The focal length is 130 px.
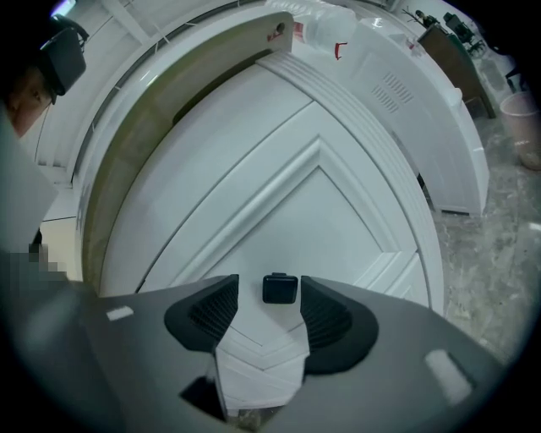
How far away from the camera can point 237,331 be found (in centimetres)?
18.9

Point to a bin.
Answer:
[521,118]
